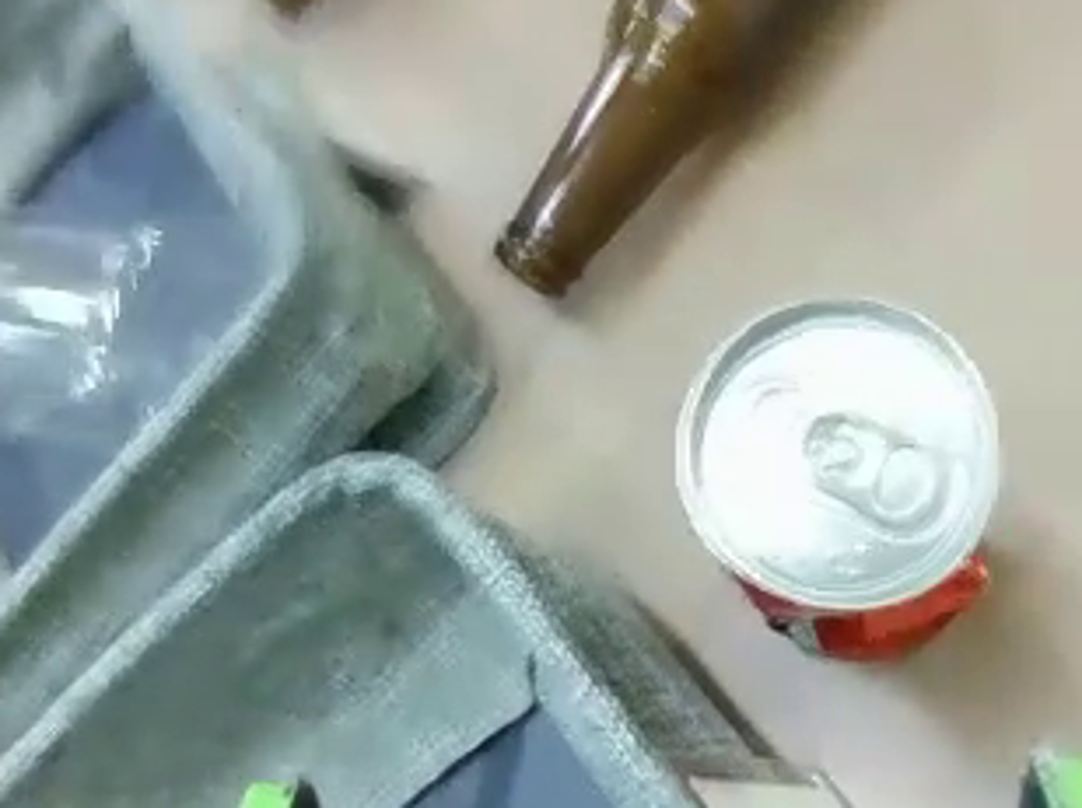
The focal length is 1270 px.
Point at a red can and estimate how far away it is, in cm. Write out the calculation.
Location: (838, 473)
Edges: (677, 479), (999, 479)
Span in the image = 999 − 677 = 322 px
True span ≈ 5.3 cm
Distance from the camera = focal length × true span / span in the image = 1270 × 5.3 / 322 = 20.9 cm
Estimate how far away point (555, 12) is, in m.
0.439
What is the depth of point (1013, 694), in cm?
29.6
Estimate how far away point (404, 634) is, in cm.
33.6
